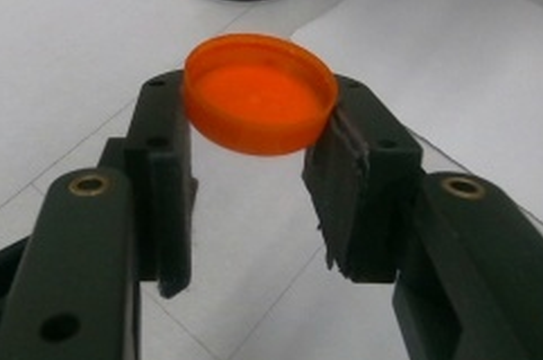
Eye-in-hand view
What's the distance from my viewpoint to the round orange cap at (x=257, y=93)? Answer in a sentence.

Relative to the camera, the round orange cap at (x=257, y=93) sits at a depth of 10.6 centimetres.

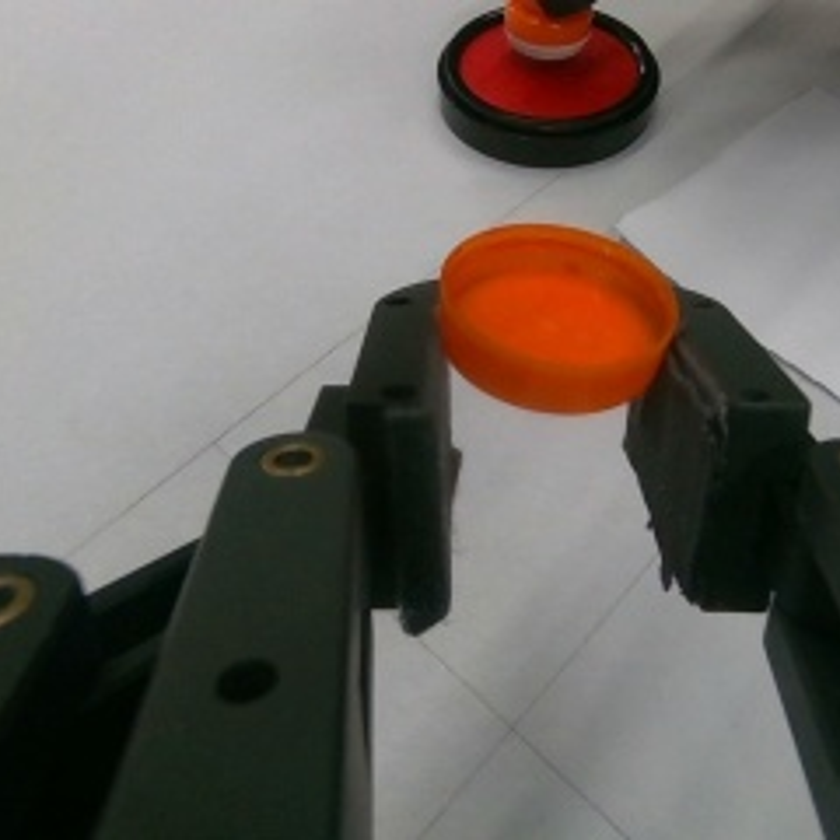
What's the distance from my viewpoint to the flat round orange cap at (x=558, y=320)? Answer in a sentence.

Relative to the camera, the flat round orange cap at (x=558, y=320) sits at a depth of 10.4 centimetres.

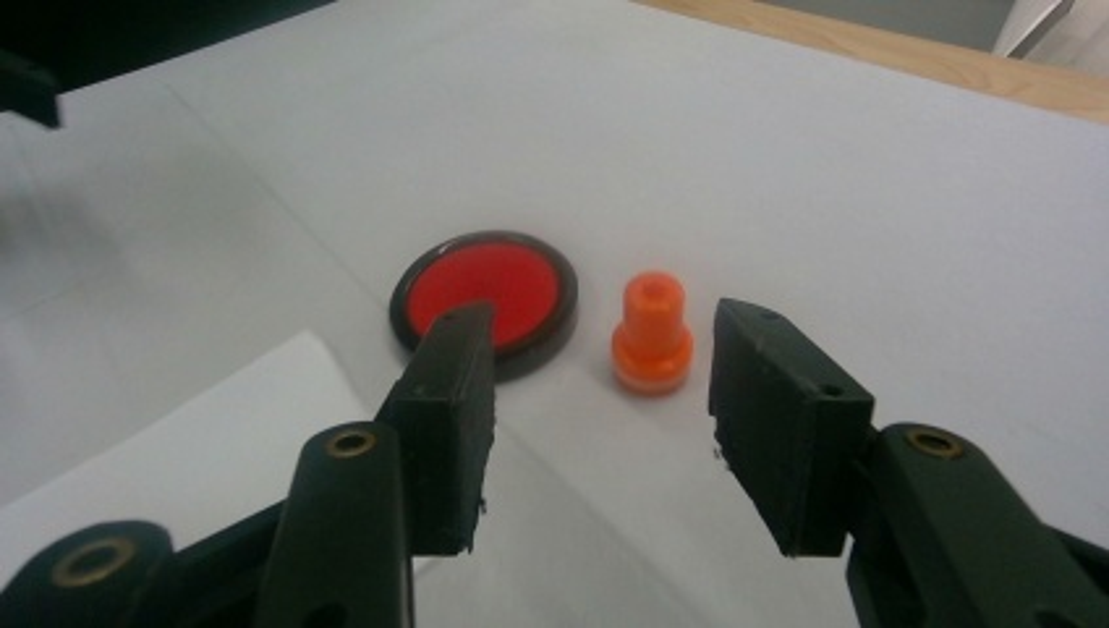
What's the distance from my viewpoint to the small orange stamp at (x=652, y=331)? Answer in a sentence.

Relative to the camera, the small orange stamp at (x=652, y=331) sits at a depth of 17.4 centimetres.

